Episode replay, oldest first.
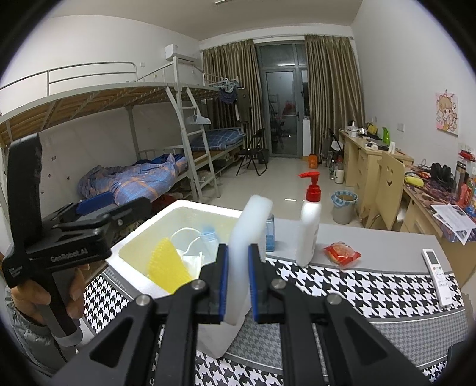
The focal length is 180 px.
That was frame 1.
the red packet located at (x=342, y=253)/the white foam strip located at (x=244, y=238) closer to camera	The white foam strip
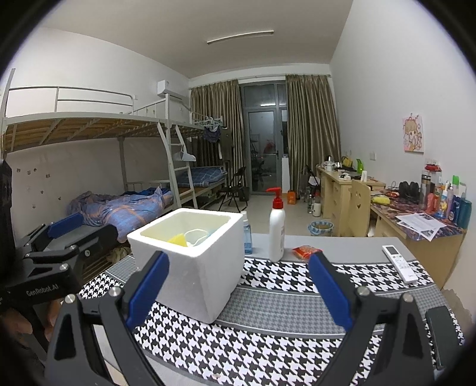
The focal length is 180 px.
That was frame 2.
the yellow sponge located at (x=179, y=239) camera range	343 mm
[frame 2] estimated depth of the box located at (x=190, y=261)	237 mm
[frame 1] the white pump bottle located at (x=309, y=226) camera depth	308 mm
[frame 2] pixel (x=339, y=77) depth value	2453 mm
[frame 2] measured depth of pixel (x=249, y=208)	3338 mm
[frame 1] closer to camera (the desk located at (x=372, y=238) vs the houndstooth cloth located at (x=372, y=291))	The houndstooth cloth
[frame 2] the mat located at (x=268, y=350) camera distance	217 mm
